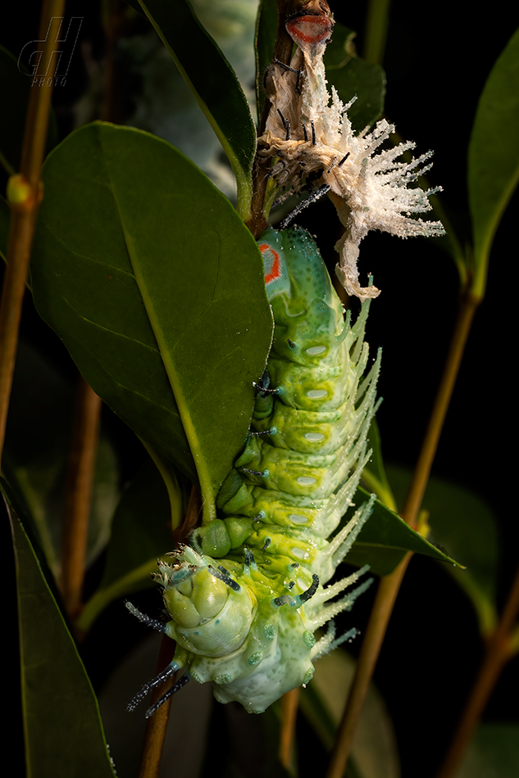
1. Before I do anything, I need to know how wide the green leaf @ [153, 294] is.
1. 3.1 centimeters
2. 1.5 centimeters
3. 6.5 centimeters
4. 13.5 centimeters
1
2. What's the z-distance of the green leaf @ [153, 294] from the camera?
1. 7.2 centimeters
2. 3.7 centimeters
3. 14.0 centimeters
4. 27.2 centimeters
3
